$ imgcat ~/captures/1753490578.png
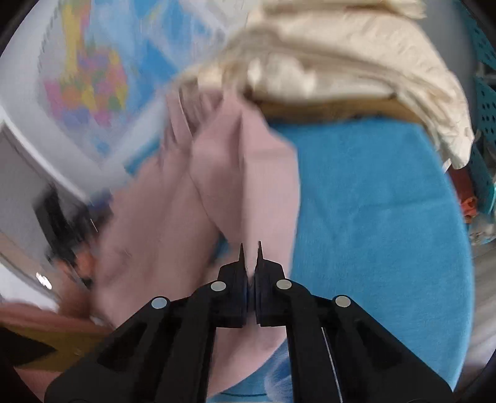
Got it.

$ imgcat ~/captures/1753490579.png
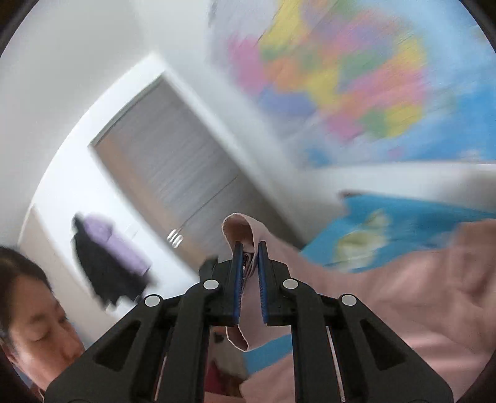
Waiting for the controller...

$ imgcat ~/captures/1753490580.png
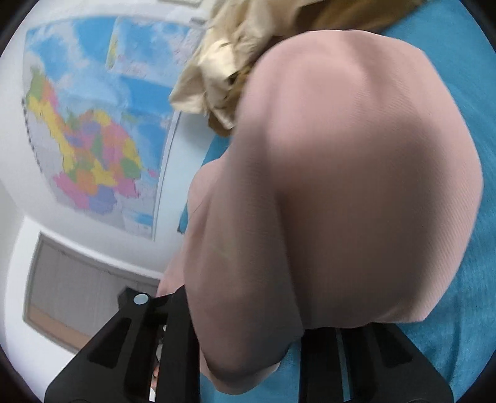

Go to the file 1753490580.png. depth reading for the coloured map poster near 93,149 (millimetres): 404
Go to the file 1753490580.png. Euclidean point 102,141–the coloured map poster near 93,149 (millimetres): 62
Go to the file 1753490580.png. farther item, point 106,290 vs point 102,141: point 106,290
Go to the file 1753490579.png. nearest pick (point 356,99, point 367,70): point 367,70
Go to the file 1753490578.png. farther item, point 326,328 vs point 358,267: point 358,267
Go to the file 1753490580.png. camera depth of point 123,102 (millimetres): 308
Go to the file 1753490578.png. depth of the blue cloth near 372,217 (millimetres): 144
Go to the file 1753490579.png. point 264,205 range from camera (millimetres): 1557
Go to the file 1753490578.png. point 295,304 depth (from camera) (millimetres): 63
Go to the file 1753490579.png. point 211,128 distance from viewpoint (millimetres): 1418
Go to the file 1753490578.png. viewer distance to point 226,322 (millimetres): 65
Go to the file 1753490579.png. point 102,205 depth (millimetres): 1333
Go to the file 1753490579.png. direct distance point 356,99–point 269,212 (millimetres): 1331
